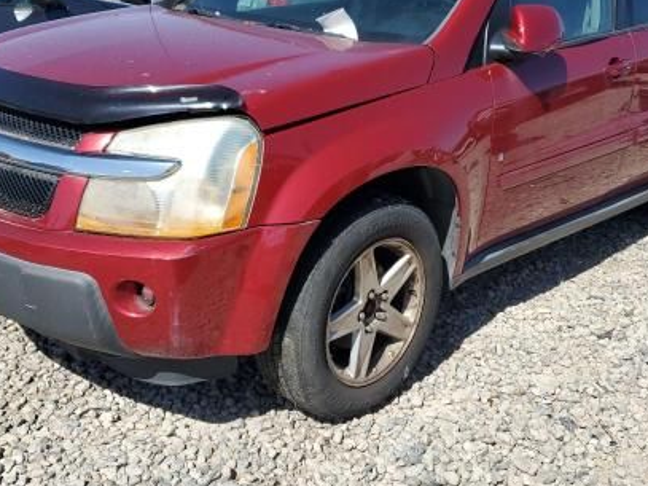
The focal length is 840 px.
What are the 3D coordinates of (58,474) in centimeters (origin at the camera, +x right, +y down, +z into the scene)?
(-84, 73, 267)

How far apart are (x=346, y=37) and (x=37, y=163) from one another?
127 centimetres

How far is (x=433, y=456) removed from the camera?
9.52 feet

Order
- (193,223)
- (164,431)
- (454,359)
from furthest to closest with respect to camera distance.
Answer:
(454,359), (164,431), (193,223)

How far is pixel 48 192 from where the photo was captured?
246 centimetres

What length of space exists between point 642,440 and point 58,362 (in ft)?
7.23

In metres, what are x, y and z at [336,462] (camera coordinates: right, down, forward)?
(0.04, 0.73, 2.84)

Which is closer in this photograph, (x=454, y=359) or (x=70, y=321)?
(x=70, y=321)

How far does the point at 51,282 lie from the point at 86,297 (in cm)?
12

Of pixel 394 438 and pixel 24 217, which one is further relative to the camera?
pixel 394 438

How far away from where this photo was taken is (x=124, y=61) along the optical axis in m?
2.69

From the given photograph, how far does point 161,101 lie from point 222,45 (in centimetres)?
62

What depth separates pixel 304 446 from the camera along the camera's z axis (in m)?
2.91

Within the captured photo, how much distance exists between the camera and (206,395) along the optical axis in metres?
3.15

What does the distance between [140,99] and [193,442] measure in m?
1.20

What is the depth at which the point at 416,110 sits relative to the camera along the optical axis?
285 centimetres

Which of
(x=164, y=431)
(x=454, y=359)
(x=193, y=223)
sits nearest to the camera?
(x=193, y=223)

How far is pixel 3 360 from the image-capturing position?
3259mm

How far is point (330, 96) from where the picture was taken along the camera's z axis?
261 centimetres

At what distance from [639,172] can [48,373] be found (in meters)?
3.04

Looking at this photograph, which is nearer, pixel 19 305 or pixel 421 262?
pixel 19 305

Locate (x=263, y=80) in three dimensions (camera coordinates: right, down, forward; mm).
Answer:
(-184, -494, 2535)

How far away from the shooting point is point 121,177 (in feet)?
7.72
